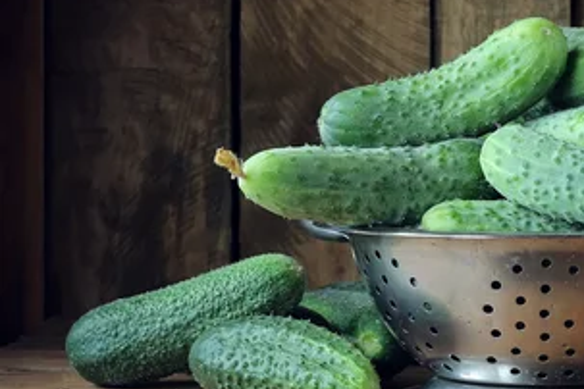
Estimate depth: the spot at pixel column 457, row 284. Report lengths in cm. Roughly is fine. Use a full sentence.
The distance from the camera to the spot at pixel column 457, row 284 is 142 centimetres.
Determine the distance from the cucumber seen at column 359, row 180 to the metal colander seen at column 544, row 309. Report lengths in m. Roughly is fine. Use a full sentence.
Measured in 3D, the distance from the cucumber seen at column 359, row 180 to the metal colander seen at column 544, row 309 is 0.13 metres.
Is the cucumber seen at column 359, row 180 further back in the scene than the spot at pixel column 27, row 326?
No.
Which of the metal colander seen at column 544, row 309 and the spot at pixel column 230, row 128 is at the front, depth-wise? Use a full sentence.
The nearer to the camera, of the metal colander seen at column 544, row 309 and the spot at pixel column 230, row 128, is the metal colander seen at column 544, row 309.
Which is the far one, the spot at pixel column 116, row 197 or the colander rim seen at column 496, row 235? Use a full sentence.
Between the colander rim seen at column 496, row 235 and the spot at pixel column 116, row 197, the one that lies farther from the camera is the spot at pixel column 116, row 197.
